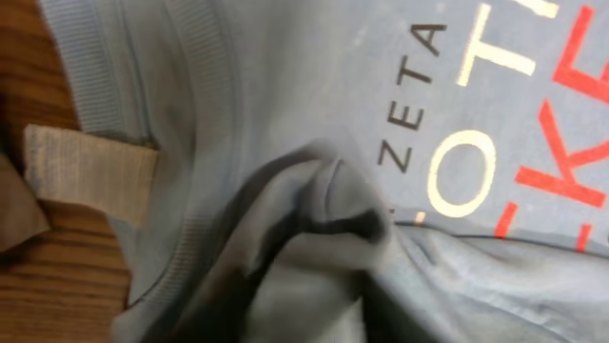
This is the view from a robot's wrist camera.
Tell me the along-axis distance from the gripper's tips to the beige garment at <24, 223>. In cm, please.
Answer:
around 1.7 cm
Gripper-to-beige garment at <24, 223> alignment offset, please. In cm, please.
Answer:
left: 9.7 cm; up: 0.9 cm
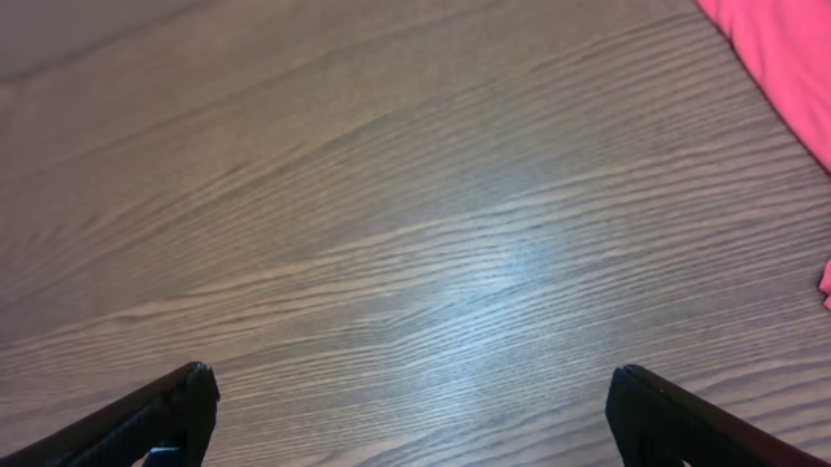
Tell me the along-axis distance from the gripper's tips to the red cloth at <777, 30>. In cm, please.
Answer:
around 29.9 cm
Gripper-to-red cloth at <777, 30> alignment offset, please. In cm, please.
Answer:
right: 28.8 cm; up: 7.9 cm
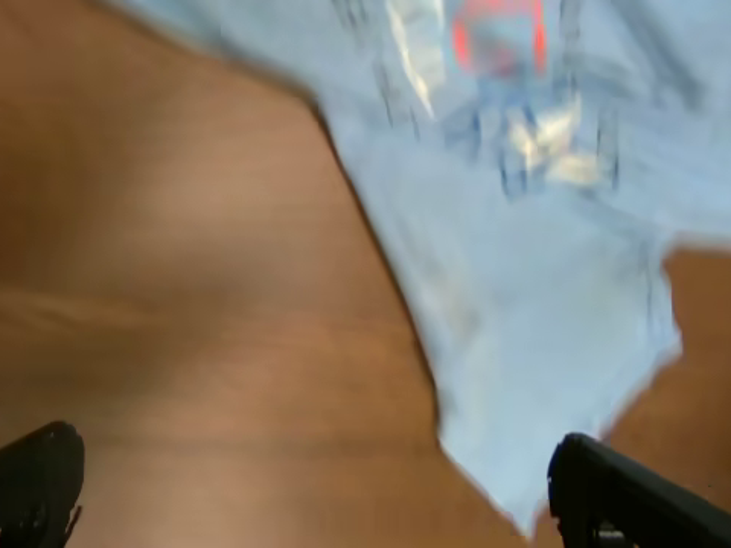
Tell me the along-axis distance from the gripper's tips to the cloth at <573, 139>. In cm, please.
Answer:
around 26.8 cm
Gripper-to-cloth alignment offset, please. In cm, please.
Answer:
right: 17.1 cm; up: 0.8 cm
